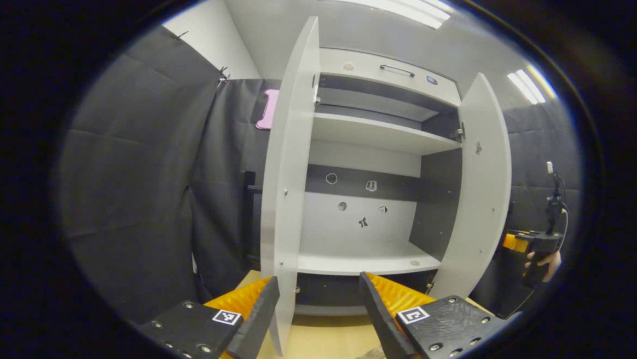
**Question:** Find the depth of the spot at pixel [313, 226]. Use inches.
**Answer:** 27.9 inches

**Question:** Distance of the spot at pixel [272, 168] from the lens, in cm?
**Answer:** 15.7 centimeters

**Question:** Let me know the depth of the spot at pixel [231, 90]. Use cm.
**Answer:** 93.8 centimeters

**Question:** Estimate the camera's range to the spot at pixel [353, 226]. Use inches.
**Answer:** 28.0 inches

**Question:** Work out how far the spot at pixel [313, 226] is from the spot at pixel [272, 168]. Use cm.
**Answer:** 59.8 centimeters

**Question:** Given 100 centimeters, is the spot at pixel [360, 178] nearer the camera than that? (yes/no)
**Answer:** yes

